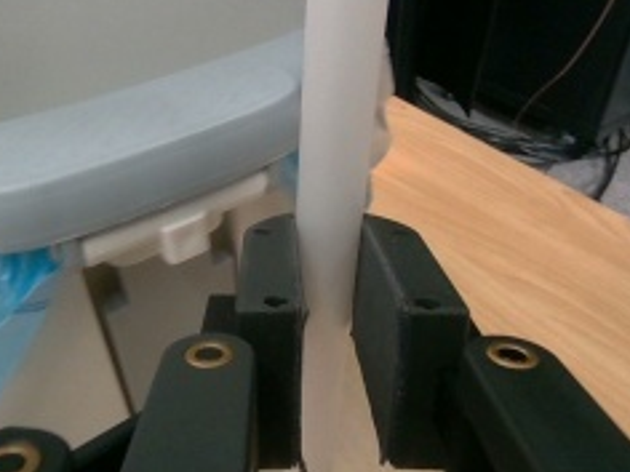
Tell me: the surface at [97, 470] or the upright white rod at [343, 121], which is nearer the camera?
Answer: The surface at [97, 470]
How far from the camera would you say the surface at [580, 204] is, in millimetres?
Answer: ~516 mm
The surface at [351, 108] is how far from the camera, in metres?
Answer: ~0.091 m
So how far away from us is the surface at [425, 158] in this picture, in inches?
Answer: ~22.4 in
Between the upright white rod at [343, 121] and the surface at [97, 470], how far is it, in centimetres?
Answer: ~6.0 cm
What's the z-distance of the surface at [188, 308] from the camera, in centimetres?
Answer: ~15.3 cm
